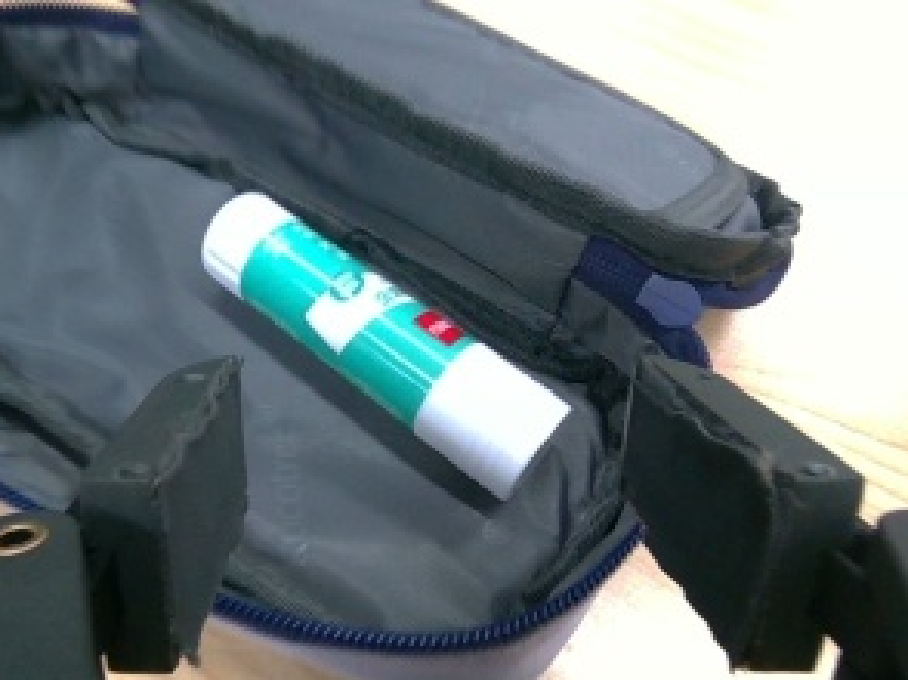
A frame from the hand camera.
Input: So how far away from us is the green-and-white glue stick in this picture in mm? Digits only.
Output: 147
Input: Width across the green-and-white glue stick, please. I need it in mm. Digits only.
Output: 24
